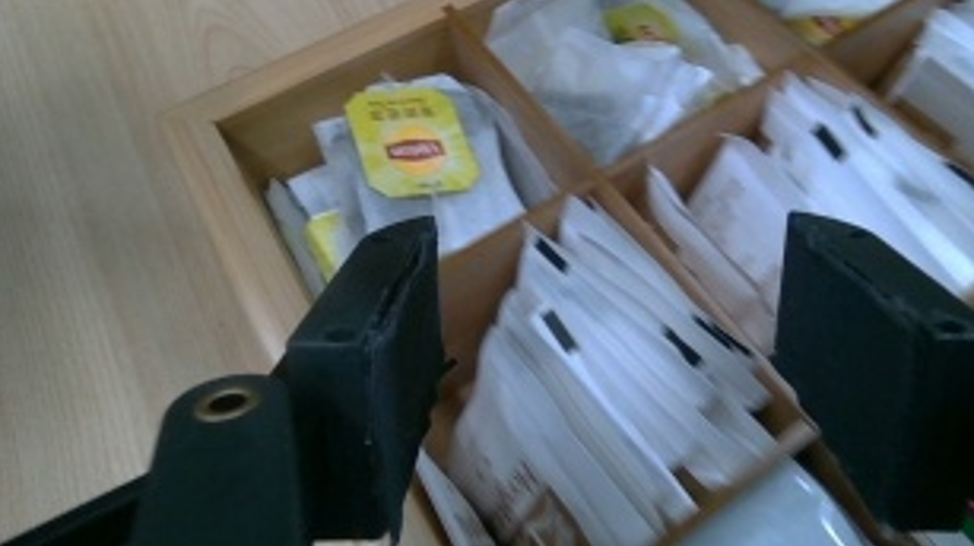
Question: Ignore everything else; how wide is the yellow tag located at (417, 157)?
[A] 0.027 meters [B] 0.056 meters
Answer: A

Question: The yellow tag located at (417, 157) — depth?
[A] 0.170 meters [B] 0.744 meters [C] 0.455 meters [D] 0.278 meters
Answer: A

